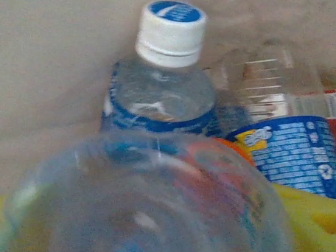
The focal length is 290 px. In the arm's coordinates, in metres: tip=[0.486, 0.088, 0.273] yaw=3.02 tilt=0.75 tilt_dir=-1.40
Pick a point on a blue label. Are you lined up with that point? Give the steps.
Blue label: pixel (167, 126)
Spot straight below the gripper: (154, 196)
Error right in the picture ≈ -0.003 m
Error up in the picture ≈ 0.027 m
Picture right, in the arm's axes = (cos(yaw), sin(yaw)) = (cos(3.02), sin(3.02)) = (-0.993, 0.121)
Picture up, in the arm's axes = (-sin(yaw), cos(yaw)) = (-0.121, -0.993)
Move = error right × picture right + error up × picture up = -0.003 × (-0.993, 0.121) + 0.027 × (-0.121, -0.993) = (0.000, -0.027) m
Target = tip + move = (0.486, 0.088) + (0.000, -0.027) = (0.486, 0.061) m
Distance to move = √(0.000² + (-0.027)²) = 0.027 m
Lined up (within 0.02 m)? 0.027 ≥ 0.02, so no
